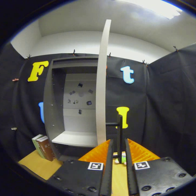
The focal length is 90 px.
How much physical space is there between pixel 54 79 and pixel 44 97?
192mm

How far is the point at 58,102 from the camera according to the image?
68.1 cm

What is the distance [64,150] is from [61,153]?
7.3cm

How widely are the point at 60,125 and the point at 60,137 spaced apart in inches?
5.23

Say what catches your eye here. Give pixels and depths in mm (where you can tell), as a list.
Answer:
- tan wooden counter (37,166)
- orange ribbed tray (141,152)
- cabinet door (102,81)
- open cabinet (70,103): 769 mm
- white shelf (77,138): 575 mm

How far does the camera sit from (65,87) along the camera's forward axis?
2.591 ft

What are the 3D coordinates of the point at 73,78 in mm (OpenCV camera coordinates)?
(-238, -209, 803)

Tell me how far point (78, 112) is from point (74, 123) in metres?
0.12

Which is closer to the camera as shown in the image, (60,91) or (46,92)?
(46,92)

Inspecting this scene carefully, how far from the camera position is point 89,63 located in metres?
0.57

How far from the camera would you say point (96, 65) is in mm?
569

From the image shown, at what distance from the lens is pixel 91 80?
0.81 meters

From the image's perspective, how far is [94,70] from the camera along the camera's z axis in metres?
0.68

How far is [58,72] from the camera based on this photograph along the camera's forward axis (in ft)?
2.16

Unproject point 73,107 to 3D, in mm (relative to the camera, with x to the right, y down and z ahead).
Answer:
(-220, 88, 765)

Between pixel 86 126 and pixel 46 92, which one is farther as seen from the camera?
pixel 86 126

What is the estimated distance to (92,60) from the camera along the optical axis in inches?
22.48
